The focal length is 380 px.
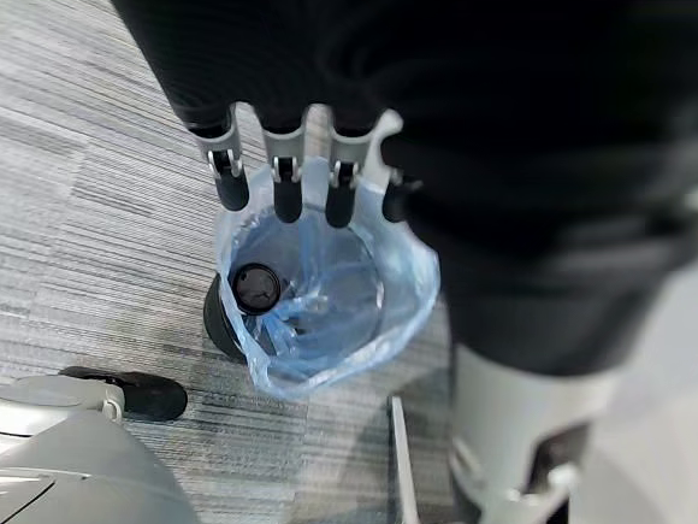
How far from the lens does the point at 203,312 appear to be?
586 mm

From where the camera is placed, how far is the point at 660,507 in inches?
26.89

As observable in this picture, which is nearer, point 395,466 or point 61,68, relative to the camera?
point 61,68

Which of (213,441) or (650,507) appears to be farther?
(650,507)

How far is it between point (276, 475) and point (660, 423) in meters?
0.730

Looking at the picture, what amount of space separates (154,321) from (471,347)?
0.588 meters

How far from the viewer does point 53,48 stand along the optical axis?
56.8 cm

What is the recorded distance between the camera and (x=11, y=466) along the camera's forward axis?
180 millimetres

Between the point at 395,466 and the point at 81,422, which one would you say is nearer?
the point at 81,422

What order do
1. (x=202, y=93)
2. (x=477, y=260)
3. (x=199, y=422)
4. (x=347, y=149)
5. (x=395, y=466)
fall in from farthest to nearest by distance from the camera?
(x=395, y=466)
(x=199, y=422)
(x=347, y=149)
(x=202, y=93)
(x=477, y=260)

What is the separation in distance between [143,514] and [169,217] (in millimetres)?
495

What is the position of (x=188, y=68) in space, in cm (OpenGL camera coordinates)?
(-3.4, 4.1, -8.1)

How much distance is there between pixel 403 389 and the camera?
2.372ft

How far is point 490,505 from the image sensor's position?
8.6 centimetres

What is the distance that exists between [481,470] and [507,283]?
0.037 meters

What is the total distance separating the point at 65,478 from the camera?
17.8cm

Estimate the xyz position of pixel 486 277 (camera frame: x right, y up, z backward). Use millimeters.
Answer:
(22, -3, -60)

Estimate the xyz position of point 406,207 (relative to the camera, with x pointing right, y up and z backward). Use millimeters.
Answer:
(11, 10, -71)

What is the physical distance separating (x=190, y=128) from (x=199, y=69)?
44 millimetres

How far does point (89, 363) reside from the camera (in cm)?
51.3

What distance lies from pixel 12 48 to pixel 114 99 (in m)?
0.144

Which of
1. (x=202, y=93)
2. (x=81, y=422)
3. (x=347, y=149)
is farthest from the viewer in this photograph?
(x=81, y=422)

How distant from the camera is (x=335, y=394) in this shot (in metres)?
0.663
